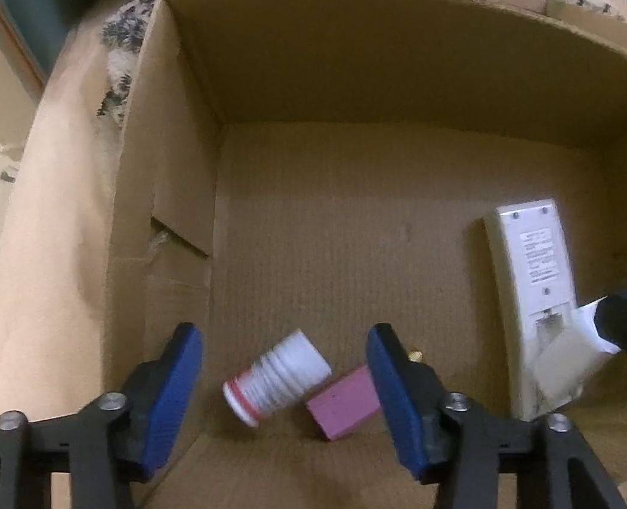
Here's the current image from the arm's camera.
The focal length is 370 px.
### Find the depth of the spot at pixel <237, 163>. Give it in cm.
20.0 centimeters

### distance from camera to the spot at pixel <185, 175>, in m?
0.144 meters

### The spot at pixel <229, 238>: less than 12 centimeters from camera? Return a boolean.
false

